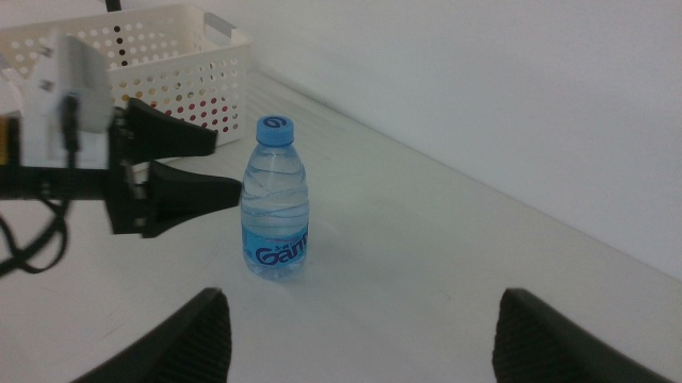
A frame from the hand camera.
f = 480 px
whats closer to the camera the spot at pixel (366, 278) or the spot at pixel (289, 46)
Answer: The spot at pixel (366, 278)
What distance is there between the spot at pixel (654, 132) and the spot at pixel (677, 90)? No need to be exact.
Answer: 5 cm
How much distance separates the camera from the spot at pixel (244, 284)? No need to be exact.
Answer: 48 cm
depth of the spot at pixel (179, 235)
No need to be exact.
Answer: 53 cm
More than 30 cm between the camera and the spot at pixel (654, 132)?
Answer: Yes
